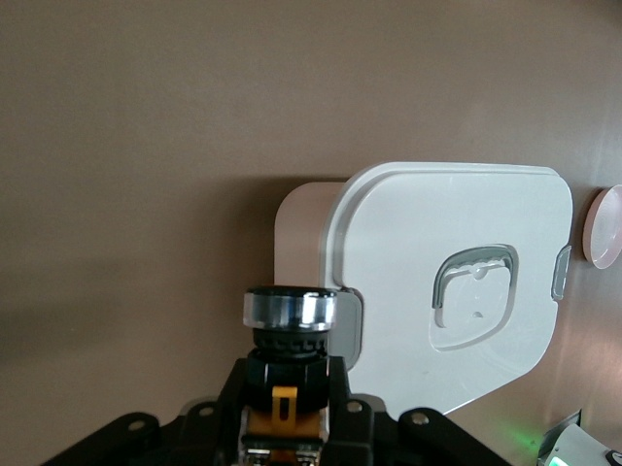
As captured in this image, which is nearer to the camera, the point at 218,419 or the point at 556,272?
the point at 218,419

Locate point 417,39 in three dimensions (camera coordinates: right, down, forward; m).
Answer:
(0.121, -0.232, 0.437)

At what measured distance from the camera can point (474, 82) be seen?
503mm

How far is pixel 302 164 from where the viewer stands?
0.371 m

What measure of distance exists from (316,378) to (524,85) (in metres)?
0.605

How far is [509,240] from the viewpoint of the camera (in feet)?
1.090

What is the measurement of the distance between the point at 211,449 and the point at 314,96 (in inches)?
13.32

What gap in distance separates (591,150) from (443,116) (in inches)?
18.25

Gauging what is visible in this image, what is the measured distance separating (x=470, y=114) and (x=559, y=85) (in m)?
0.236

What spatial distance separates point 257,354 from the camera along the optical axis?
133mm

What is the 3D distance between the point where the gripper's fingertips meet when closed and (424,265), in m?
0.139

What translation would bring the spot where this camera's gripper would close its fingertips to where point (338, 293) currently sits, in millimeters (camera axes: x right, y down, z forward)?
(25, -29, 55)

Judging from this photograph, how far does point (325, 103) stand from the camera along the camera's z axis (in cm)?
37.7

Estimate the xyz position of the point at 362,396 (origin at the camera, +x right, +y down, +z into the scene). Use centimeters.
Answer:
(1.7, 5.5, 13.0)

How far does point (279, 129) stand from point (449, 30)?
277 millimetres

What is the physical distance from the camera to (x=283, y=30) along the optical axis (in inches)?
13.42

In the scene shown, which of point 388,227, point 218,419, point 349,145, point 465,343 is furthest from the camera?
point 349,145

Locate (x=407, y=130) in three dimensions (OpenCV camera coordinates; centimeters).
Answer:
(11.2, -12.8, 45.0)

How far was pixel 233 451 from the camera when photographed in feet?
0.391

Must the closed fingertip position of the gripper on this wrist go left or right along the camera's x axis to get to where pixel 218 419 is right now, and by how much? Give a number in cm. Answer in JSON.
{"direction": "left", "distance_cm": 1.8}

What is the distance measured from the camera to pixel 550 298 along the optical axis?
0.403 metres

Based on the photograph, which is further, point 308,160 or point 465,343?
point 308,160

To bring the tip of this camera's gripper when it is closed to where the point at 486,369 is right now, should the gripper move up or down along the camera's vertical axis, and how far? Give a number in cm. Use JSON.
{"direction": "down", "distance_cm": 5.9}

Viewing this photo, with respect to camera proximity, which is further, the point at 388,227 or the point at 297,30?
the point at 297,30

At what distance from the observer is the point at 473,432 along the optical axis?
591 mm

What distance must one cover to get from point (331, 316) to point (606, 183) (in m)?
0.953

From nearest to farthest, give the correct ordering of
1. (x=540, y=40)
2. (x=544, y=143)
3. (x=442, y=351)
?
(x=442, y=351) → (x=540, y=40) → (x=544, y=143)
